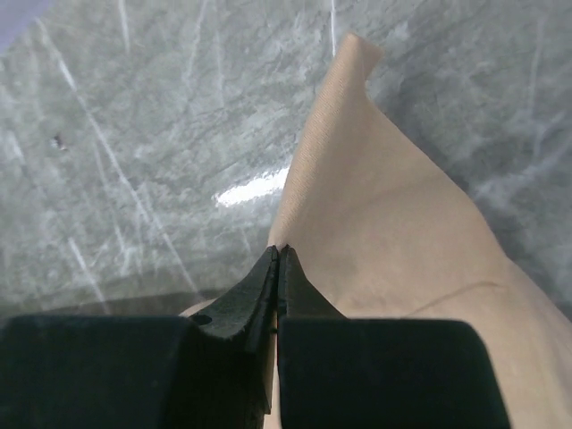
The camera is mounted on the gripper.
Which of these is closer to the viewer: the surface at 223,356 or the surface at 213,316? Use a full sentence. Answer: Weighing the surface at 223,356 against the surface at 213,316 for camera distance, the nearer is the surface at 223,356.
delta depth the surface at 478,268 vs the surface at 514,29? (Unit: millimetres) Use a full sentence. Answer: How much farther the surface at 478,268 is than the surface at 514,29 from the camera: 27 mm.
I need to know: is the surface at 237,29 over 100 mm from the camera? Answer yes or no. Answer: yes
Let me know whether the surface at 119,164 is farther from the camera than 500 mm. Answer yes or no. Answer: no
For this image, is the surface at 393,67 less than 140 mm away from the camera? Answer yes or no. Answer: no
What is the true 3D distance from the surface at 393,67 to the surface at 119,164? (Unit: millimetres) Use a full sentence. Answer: The vector from the surface at 393,67 to the surface at 119,164 has a length of 213 mm.
